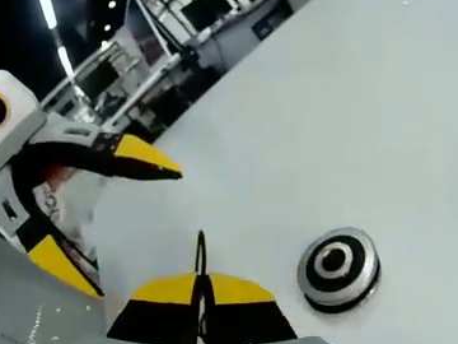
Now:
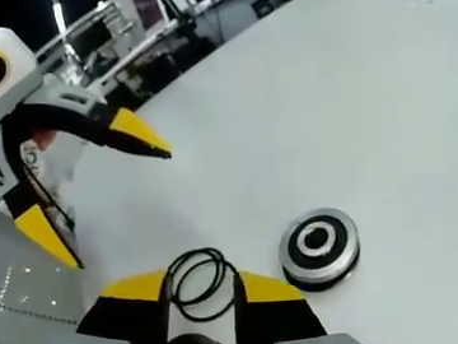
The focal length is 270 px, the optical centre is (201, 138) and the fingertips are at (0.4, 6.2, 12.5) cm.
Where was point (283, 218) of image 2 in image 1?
[298, 241]
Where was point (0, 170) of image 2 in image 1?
[12, 208]
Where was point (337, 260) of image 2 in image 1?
[357, 280]
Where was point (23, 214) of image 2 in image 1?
[36, 246]
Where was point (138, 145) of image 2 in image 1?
[146, 169]
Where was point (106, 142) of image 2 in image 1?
[115, 171]
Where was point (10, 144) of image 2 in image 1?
[21, 184]
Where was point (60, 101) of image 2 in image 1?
[65, 136]
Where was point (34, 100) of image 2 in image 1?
[40, 138]
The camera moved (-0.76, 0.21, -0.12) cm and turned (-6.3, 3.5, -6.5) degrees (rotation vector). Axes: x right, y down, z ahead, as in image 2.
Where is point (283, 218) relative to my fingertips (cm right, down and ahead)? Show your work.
Match in image 1: (298, 241)
Lens distortion: too large to triangulate
Depth by eye: about 16.7 cm
Right of the camera: about 5.3 cm
Down from the camera: about 5.3 cm
From the fingertips = (right, down, depth) - fingertips = (5.3, 5.3, 16.7) - (0.4, 6.2, 12.5) = (4.9, -0.9, 4.2) cm
Between the fingers? no
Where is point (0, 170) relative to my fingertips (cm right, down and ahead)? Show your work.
Match in image 1: (12, 208)
Lens distortion: too large to triangulate
Depth by eye: about 15.0 cm
Right of the camera: about -14.1 cm
Down from the camera: about 2.2 cm
From the fingertips = (right, down, depth) - fingertips = (-14.1, 2.2, 15.0) - (0.4, 6.2, 12.5) = (-14.5, -4.0, 2.5) cm
Between the fingers? no
